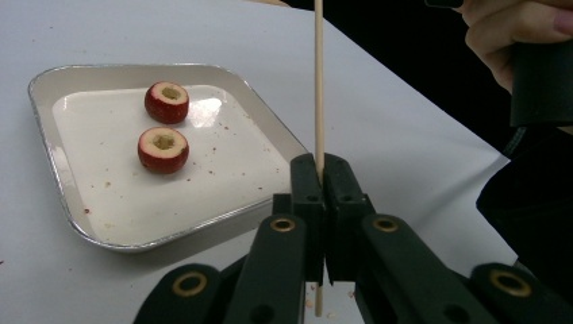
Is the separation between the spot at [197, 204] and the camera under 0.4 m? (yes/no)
yes
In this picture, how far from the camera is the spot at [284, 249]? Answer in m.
0.061 m or so.
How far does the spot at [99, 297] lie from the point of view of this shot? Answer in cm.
Depth: 12.8 cm.
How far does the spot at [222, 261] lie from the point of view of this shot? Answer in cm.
Depth: 15.9 cm.
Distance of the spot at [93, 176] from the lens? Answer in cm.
16.5 cm or so.
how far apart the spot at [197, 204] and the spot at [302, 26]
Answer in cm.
I get 41.4 cm.
